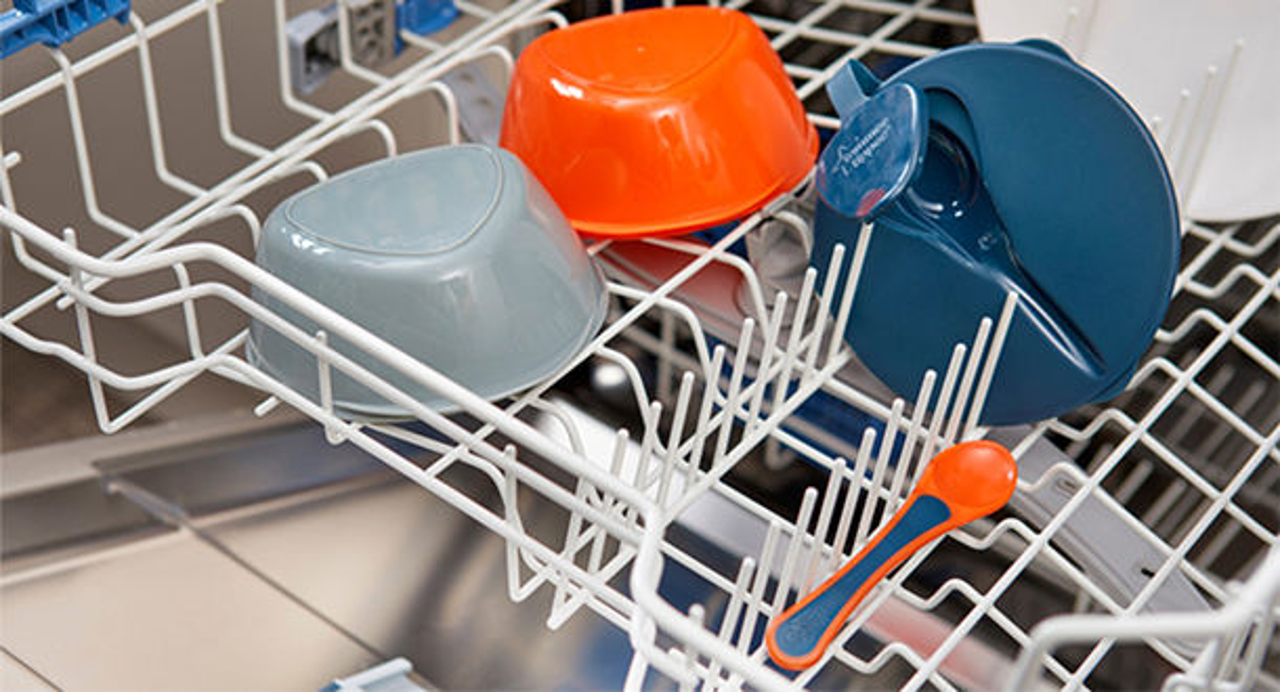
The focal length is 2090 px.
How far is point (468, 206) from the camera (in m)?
0.748
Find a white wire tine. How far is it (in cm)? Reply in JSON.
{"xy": [733, 393], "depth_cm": 72.4}
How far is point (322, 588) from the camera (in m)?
0.938
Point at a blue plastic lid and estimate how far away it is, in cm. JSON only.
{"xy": [1010, 229], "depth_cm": 76.6}
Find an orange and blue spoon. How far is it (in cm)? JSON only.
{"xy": [901, 537], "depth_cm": 69.1}
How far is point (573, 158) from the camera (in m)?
0.810
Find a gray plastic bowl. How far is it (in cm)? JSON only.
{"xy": [433, 275], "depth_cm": 71.7}
